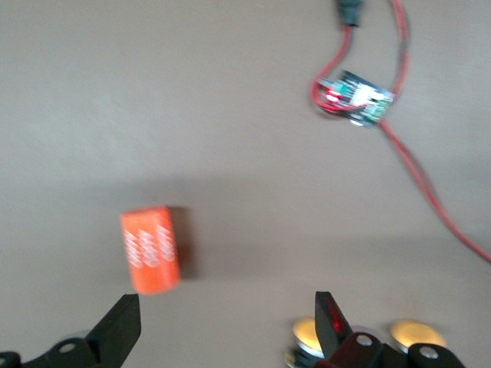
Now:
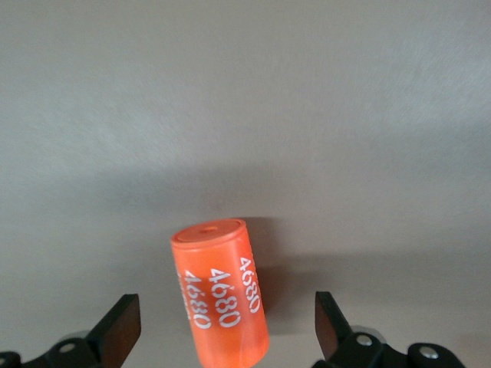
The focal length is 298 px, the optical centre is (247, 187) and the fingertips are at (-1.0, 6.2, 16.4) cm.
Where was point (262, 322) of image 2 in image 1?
[175, 268]
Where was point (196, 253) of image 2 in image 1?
[135, 222]
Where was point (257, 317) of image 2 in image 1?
[171, 265]
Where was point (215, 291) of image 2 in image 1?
[145, 245]
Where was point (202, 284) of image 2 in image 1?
[137, 241]
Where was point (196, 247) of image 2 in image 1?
[135, 218]
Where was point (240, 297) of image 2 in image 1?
[160, 251]
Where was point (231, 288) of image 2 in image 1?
[155, 245]
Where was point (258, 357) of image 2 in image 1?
[170, 288]
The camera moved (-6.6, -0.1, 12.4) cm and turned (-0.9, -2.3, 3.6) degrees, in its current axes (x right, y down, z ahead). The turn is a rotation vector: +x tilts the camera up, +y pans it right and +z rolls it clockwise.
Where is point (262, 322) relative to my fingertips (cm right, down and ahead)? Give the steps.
Same point in image 1: (175, 268)
Lens distortion: small
Without the rotation = (175, 268) rotated by (0.9, 2.3, -3.6) degrees = (193, 266)
Disparity in x = 193 − 262 = -69 px
Pixels from centre = 193 − 247 = -54 px
Depth = (focal length × move right − pixels from centre × move ahead) / disparity = (298 × (-6.6) − (-54) × 12.4) / (-69) = (-1966.8 − (-669.6)) / (-69) = -1297.2 / (-69) = 18.8 cm
Right of the camera = (x − centre x) × depth / focal length = (262 − 247) × 18.8 / 298 = 0.9 cm
Down from the camera = (y − centre y) × depth / focal length = (322 − 187) × 18.8 / 298 = 8.5 cm
Offset = (right, down, depth) − fingertips = (0.9, 8.5, 18.8) − (-1.0, 6.2, 16.4) = (1.9, 2.3, 2.4) cm
Would the fingertips close on that exact spot? no
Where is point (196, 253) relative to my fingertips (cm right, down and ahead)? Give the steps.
Same point in image 1: (135, 222)
Lens distortion: small
Without the rotation = (135, 222) rotated by (0.9, 2.3, -3.6) degrees = (151, 223)
Disparity in x = 151 − 196 = -45 px
Pixels from centre = 151 − 247 = -96 px
Depth = (focal length × move right − pixels from centre × move ahead) / disparity = (298 × (-6.6) − (-96) × 12.4) / (-45) = (-1966.8 − (-1190.4)) / (-45) = -776.4 / (-45) = 17.3 cm
Right of the camera = (x − centre x) × depth / focal length = (196 − 247) × 17.3 / 298 = -3.0 cm
Down from the camera = (y − centre y) × depth / focal length = (253 − 187) × 17.3 / 298 = 3.8 cm
Offset = (right, down, depth) − fingertips = (-3.0, 3.8, 17.3) − (-1.0, 6.2, 16.4) = (-2.0, -2.4, 0.9) cm
Would the fingertips close on that exact spot? no
